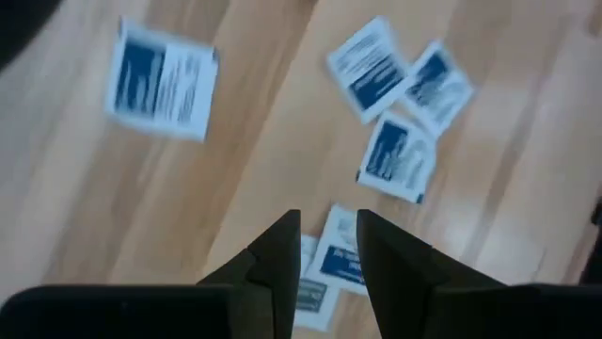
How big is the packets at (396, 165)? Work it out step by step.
Physical size ≈ 5.0 cm
Opposite edges: (387, 193), (412, 123)
Size in pixels = √((412 - 387)² + (193 - 123)²) = 74 px
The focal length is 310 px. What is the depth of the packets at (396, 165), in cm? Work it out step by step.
Distance from the camera = focal length · physical size / size in pixels = 310 · 5.0 / 74 = 20.9 cm
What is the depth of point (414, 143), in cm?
20.6
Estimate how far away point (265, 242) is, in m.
0.078
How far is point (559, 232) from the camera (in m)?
0.263
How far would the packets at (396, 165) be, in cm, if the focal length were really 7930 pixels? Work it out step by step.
Distance from the camera = focal length · physical size / size in pixels = 7930 · 5.0 / 74 = 535.8 cm
